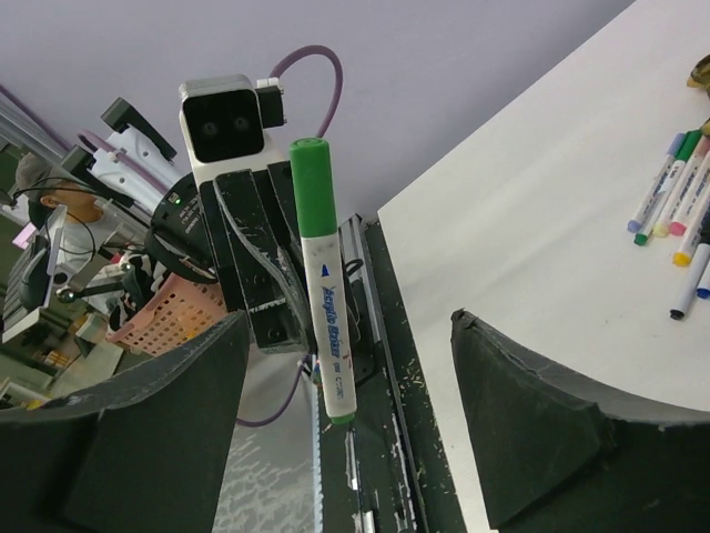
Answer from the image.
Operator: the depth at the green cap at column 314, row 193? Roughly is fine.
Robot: 139 mm, roughly.
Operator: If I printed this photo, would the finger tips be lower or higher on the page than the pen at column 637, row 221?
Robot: In the photo, the finger tips appear lower than the pen at column 637, row 221.
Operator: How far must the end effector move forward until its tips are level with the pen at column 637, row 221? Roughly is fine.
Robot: 214 mm forward.
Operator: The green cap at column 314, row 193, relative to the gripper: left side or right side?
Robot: Looks like left.
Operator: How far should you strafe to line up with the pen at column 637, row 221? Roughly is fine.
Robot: It comes to 276 mm right.
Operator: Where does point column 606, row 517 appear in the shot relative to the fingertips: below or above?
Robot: In the shot, point column 606, row 517 is below the fingertips.
